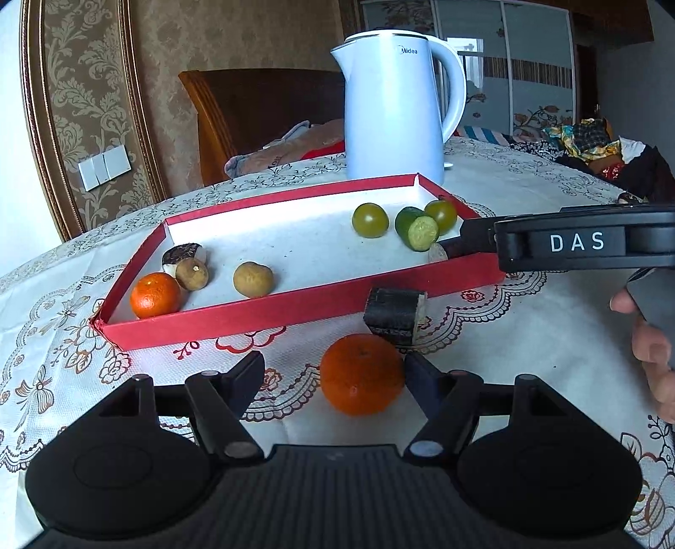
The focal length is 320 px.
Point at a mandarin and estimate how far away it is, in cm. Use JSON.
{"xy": [362, 376], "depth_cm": 12.8}
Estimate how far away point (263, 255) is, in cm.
30.2
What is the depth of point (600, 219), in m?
0.088
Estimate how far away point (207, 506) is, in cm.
4.1
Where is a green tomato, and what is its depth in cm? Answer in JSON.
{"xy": [369, 218], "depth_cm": 28.7}
